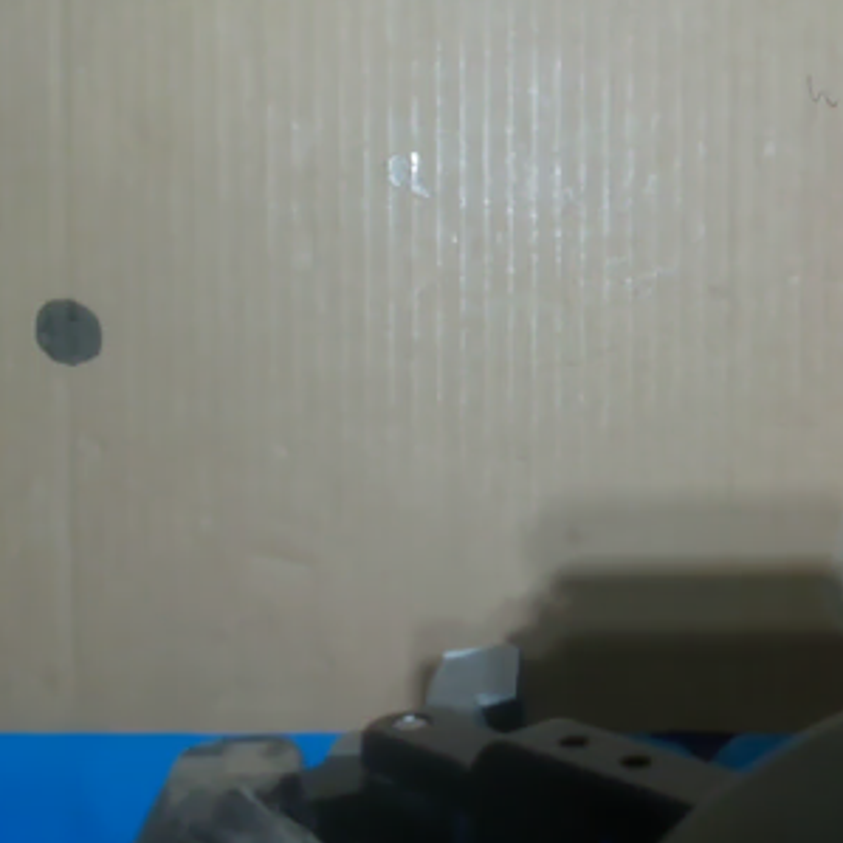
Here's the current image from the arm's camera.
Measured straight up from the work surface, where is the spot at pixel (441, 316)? 0.0 centimetres
